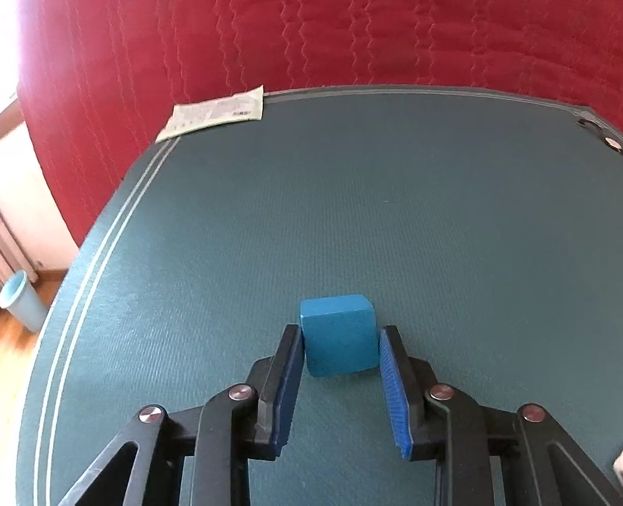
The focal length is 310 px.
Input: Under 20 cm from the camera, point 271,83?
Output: Nope
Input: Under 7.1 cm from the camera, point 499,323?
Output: Nope
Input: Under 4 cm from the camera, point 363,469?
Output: Nope
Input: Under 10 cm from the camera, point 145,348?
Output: Nope
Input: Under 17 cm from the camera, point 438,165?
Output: Nope
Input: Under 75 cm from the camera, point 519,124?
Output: Yep
